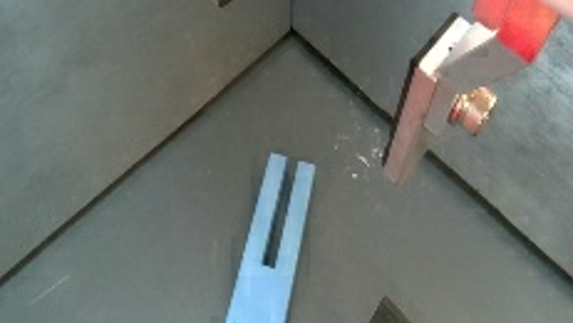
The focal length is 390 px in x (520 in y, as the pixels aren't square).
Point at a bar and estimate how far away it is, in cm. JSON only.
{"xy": [269, 291], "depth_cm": 27.5}
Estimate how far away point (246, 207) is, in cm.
32.3
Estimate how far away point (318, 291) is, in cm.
29.1
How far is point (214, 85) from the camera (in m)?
0.369
